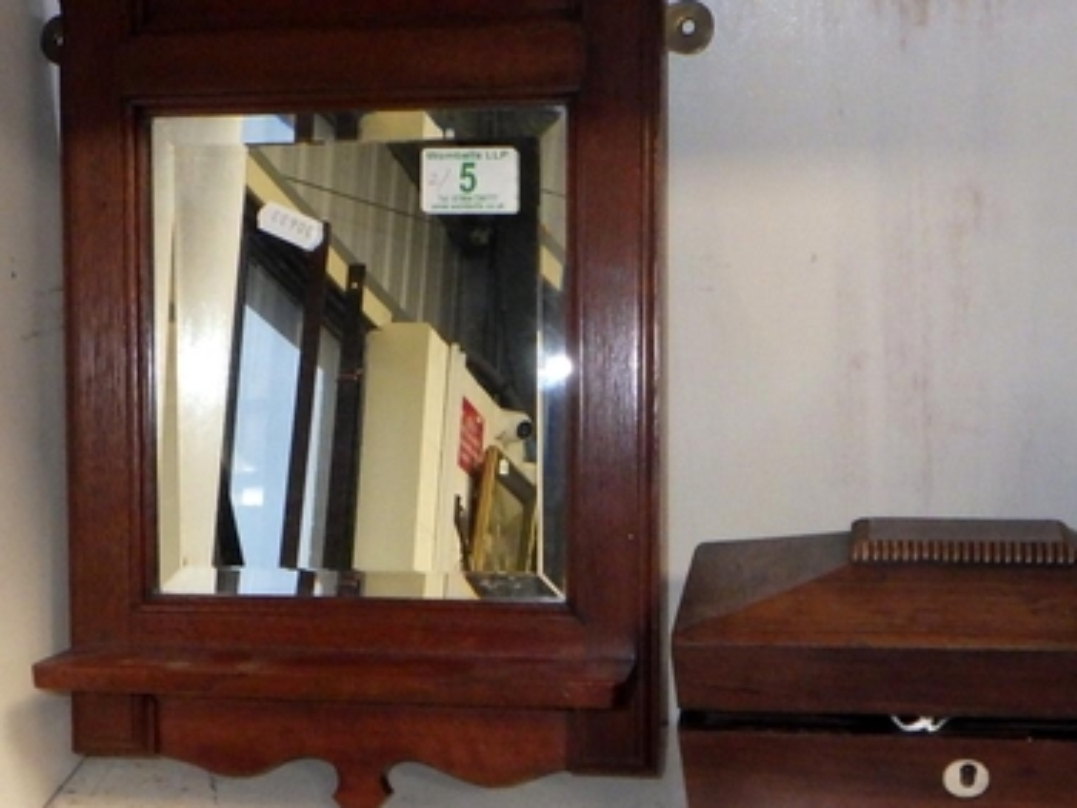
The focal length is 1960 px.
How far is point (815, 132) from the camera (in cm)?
109.9
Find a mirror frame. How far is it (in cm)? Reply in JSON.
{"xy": [344, 58], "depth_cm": 104.1}
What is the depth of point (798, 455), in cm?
112.9
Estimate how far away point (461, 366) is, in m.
1.051
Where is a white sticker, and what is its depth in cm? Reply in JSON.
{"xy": [469, 181], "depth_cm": 104.7}
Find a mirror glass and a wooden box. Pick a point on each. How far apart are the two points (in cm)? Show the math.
Mirror glass: at (364, 352), depth ~ 105.9 cm
Wooden box: at (978, 738), depth ~ 91.1 cm
Difference across the image ~ 35.8 cm
Depth difference = 105.9 - 91.1 = 14.8 cm
Distance = sqrt(difference across the image**2 + depth difference**2) = sqrt(35.8**2 + 14.8**2) = 38.7 cm
